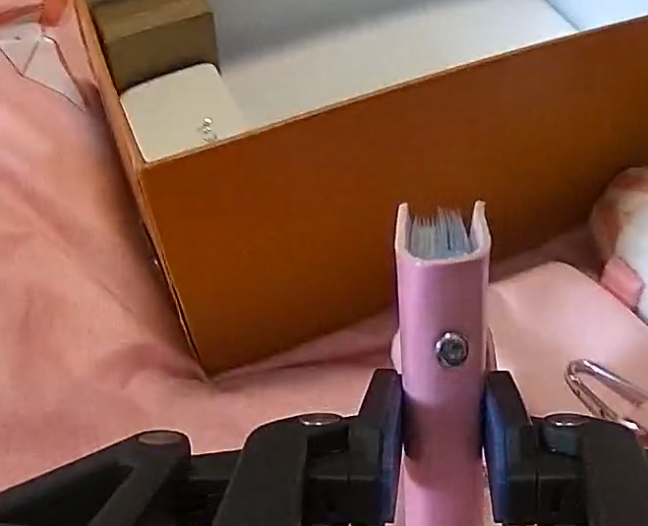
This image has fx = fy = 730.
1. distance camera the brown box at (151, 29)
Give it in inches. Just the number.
14.2
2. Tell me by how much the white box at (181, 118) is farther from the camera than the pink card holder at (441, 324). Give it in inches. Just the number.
8.8
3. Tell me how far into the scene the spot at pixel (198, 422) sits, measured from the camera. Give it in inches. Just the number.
10.3
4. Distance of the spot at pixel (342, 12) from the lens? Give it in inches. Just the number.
18.1
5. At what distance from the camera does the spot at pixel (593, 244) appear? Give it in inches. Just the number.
13.0
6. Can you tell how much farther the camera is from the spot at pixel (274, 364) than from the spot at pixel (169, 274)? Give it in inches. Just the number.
1.9
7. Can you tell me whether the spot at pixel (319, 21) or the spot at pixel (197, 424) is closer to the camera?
spot at pixel (197, 424)
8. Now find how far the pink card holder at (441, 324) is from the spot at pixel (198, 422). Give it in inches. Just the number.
6.0
